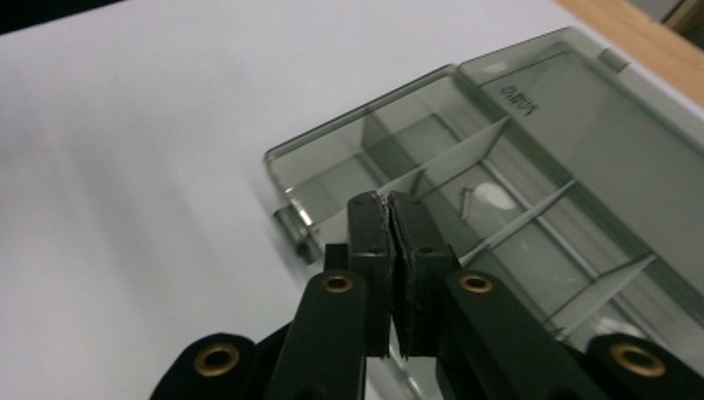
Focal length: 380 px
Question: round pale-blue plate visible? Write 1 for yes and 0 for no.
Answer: 0

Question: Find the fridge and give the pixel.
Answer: I can't tell, because I don't see any fridge.

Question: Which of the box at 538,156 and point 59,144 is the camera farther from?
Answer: I think point 59,144.

